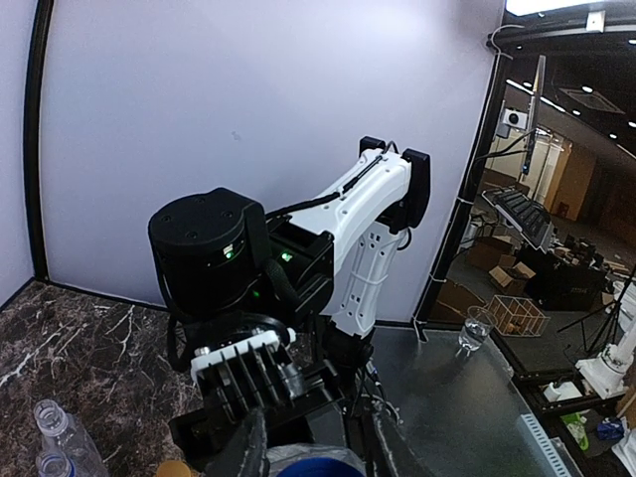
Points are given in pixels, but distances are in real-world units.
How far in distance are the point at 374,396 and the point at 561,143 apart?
4.99m

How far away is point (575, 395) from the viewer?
0.64 metres

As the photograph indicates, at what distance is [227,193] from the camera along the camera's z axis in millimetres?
218

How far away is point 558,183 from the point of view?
3.97m

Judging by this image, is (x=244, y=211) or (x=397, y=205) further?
(x=397, y=205)

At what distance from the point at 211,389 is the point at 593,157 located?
575.9 centimetres

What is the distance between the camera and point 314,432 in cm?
15.4

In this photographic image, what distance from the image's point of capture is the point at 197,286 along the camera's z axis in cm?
18.8

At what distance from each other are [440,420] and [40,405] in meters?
0.64

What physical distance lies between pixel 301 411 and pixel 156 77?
66.5 cm

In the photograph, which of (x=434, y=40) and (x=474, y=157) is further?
(x=474, y=157)

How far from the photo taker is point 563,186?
3949mm

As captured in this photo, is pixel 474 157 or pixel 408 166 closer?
pixel 408 166

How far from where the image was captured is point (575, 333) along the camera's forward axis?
8.382 ft

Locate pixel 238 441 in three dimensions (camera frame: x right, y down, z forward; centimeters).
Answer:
(-1.7, 4.9, 7.1)

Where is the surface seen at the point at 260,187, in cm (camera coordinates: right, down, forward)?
(-10.1, -10.8, 69.2)

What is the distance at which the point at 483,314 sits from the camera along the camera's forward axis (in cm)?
80.4

